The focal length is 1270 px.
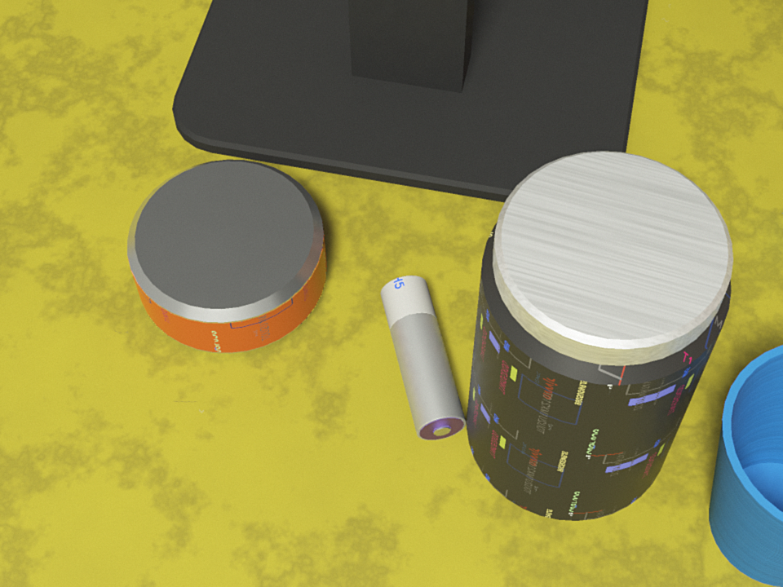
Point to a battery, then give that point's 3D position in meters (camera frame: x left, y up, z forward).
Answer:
[422, 359], at (-0.013, -0.027, 0.528)

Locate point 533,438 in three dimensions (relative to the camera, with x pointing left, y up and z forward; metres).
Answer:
(-0.051, -0.052, 0.453)

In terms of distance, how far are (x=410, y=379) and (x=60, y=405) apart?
0.494ft

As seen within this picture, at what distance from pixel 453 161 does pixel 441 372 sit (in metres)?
0.118

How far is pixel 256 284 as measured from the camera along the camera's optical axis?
0.530 metres

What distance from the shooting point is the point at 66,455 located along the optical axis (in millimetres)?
529

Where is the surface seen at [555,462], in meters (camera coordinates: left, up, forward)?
(-0.060, -0.062, 0.462)

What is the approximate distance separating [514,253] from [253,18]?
0.950 ft

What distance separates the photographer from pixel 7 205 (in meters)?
0.596

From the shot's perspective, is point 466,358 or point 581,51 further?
point 581,51

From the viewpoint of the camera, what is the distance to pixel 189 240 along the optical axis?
1.779ft

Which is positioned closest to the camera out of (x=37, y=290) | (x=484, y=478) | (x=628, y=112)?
(x=484, y=478)

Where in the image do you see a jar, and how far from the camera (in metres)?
[593, 330], 0.393 metres

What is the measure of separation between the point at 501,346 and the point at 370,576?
13.0cm

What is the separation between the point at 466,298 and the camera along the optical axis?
0.567 m

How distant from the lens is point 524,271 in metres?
0.404

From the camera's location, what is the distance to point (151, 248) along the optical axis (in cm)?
54.1

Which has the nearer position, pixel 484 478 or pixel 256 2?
pixel 484 478

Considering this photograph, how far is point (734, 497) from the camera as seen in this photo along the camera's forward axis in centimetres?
45.1
